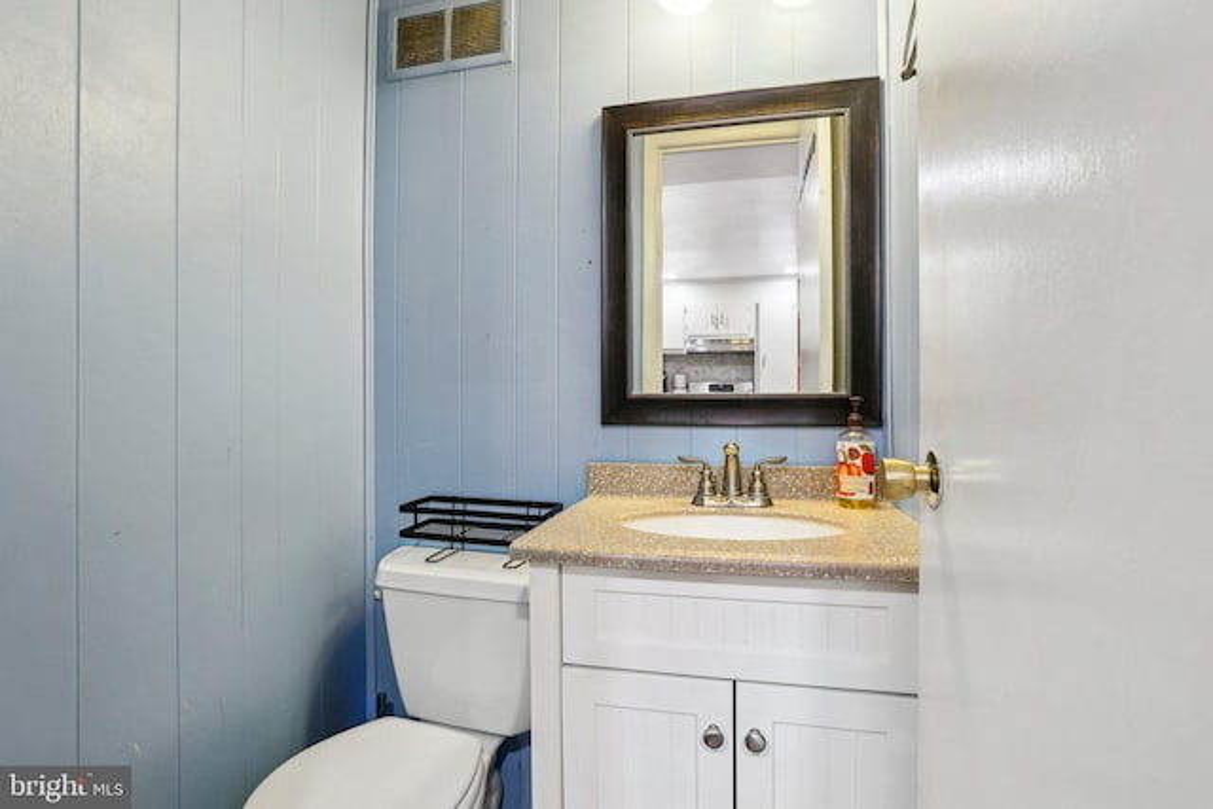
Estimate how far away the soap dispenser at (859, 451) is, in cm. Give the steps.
Edges: (857, 395), (857, 507)
Actual span ≈ 23.3 cm
Apparent span = 507 − 395 = 112 px
Focal length ≈ 580 px
Depth = focal length × actual span ÷ apparent span = 580 × 23.3 ÷ 112 = 120.7 cm
